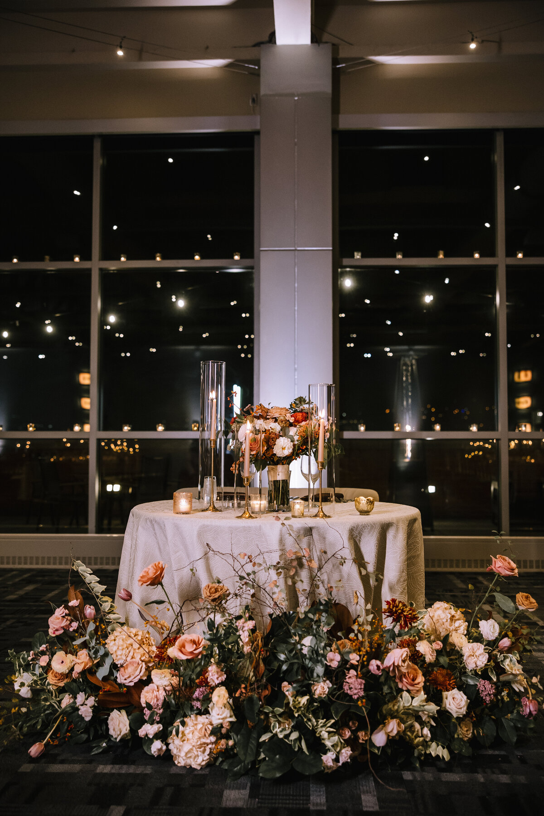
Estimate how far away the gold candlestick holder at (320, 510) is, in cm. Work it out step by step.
Edge pixels: (322, 461), (317, 518)
Physical span ≈ 21.3 cm
Apparent span = sqrt((322 - 317)^2 + (518 - 461)^2) = 57 px
Focal length ≈ 550 px
Depth = focal length * physical span / apparent span = 550 * 21.3 / 57 = 205.5 cm
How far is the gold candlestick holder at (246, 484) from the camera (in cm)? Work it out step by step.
Edge pixels: (249, 473), (249, 518)
Physical span ≈ 17.1 cm
Apparent span = 518 - 473 = 45 px
Depth = focal length * physical span / apparent span = 550 * 17.1 / 45 = 209.0 cm
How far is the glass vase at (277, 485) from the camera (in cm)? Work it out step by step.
Edge pixels: (278, 464), (280, 511)
Physical span ≈ 18.9 cm
Apparent span = sqrt((280 - 278)^2 + (511 - 464)^2) = 47 px
Depth = focal length * physical span / apparent span = 550 * 18.9 / 47 = 221.2 cm
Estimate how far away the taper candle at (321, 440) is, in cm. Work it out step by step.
Edge pixels: (321, 418), (320, 462)
Physical span ≈ 16.3 cm
Apparent span = sqrt((321 - 320)^2 + (462 - 418)^2) = 44 px
Depth = focal length * physical span / apparent span = 550 * 16.3 / 44 = 203.8 cm
